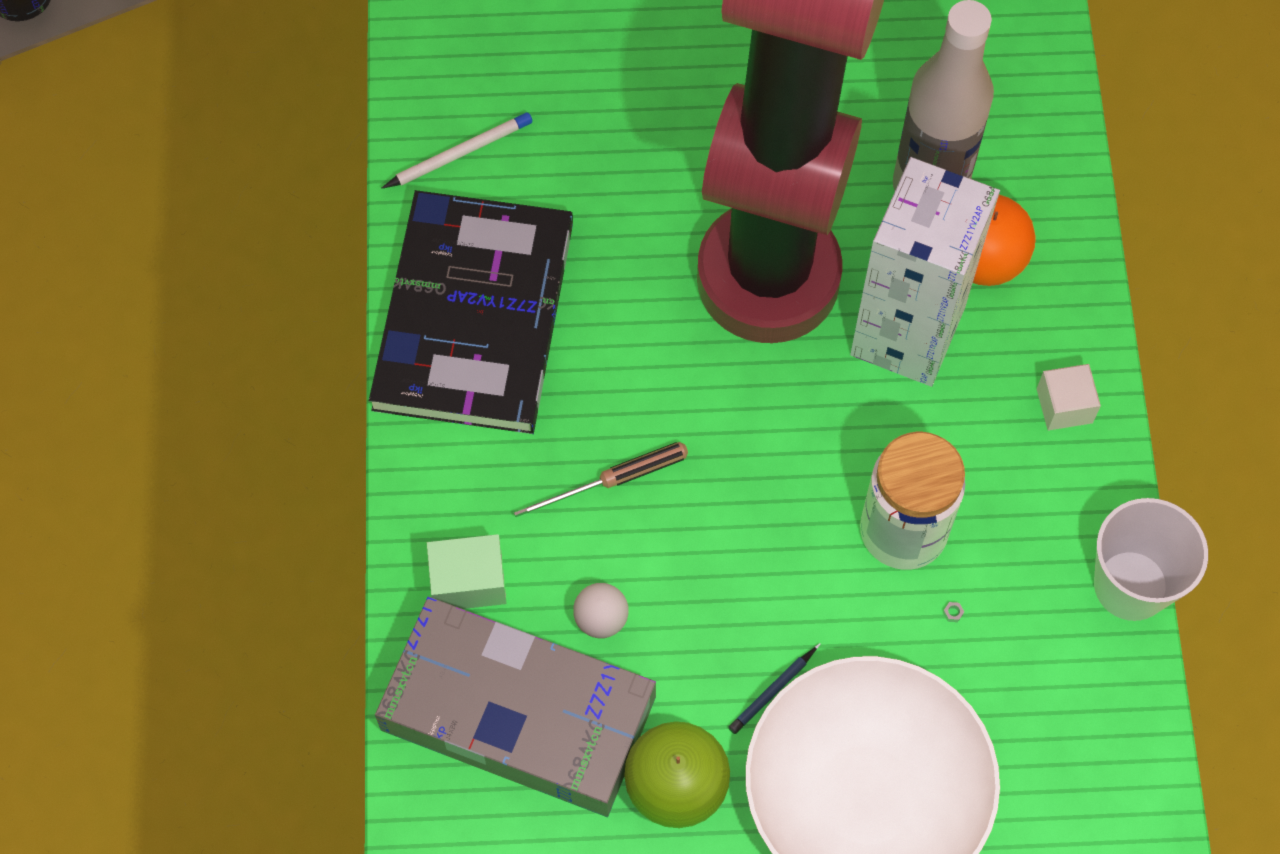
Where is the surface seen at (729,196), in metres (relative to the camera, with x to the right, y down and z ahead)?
(0.062, -0.159, 1.570)

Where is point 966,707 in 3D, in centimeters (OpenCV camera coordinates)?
(22.6, 19.4, 157.0)

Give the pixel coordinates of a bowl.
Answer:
(872, 764)

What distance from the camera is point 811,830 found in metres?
1.582

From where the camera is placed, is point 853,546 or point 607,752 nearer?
point 607,752

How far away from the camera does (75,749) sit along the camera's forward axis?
2339 millimetres

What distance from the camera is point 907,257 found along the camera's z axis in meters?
1.562

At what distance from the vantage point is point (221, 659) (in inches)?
93.58

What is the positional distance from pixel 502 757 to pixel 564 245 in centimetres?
41.2

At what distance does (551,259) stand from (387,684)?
352 mm

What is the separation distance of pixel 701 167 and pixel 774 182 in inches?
10.00

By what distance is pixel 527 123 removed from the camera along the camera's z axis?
180.6 cm

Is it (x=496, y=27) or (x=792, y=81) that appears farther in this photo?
(x=496, y=27)

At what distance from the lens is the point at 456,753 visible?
1589mm

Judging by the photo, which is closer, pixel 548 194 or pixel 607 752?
pixel 607 752

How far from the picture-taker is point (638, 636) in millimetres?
1643

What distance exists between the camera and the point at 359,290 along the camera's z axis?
254.8cm

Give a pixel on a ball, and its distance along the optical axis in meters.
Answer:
(600, 610), 1.610 meters

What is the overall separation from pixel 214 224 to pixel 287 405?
24.5 cm
